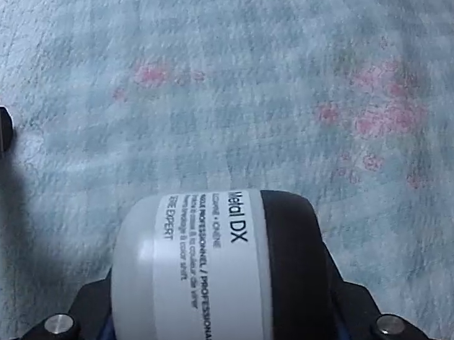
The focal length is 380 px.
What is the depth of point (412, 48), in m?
0.162
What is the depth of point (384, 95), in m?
0.148
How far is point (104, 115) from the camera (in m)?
0.147
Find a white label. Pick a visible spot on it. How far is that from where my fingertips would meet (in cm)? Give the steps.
Where the fingertips would meet: at (223, 259), depth ≈ 12.9 cm
White label: at (212, 248), depth ≈ 7.7 cm
Ahead = object depth - fingertip depth = 7.7 - 12.9 = -5.2 cm
Right of the fingertips ≈ -0.3 cm
Down from the fingertips ≈ -1.7 cm
Total distance = √(ahead² + right² + down²) = √((-5.2)² + (-0.3)² + (-1.7)²) = 5.5 cm
